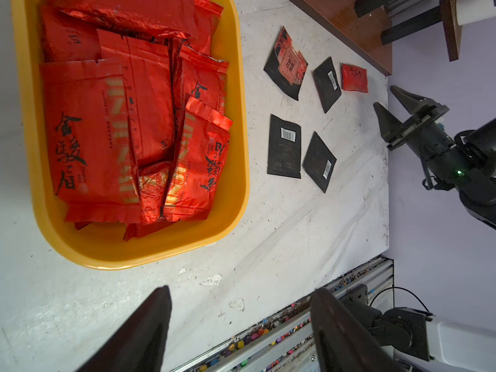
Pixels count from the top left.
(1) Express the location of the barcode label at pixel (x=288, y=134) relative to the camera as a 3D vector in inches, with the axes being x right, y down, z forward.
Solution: (2.9, -2.7, 14.1)
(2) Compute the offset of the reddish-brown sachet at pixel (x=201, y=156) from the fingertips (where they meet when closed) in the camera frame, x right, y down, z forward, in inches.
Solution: (-1.6, -2.8, 4.4)
